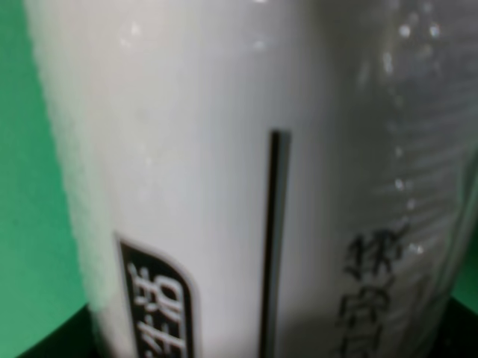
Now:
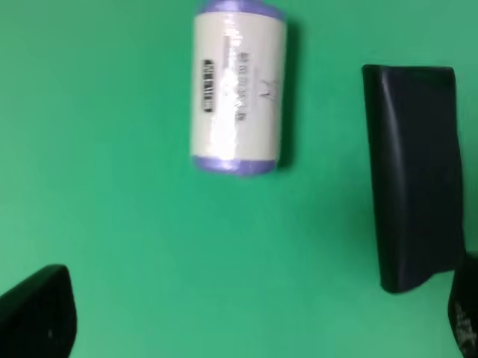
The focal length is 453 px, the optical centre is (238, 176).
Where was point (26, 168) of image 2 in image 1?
out of view
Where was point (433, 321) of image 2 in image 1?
out of view
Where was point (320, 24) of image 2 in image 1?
out of view
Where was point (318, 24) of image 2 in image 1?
out of view
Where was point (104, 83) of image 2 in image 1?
out of view
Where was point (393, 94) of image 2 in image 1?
out of view
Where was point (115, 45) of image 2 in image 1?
out of view
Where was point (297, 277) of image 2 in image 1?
out of view
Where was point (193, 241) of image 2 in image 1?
out of view
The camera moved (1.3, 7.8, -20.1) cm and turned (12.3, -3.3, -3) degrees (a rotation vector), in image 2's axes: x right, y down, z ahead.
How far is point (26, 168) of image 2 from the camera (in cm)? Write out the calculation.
Same point in image 1: out of view, so can't triangulate
Estimated depth ≈ 34.8 cm
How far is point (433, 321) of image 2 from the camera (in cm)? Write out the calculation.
Same point in image 1: out of view, so can't triangulate
Estimated depth ≈ 36.7 cm
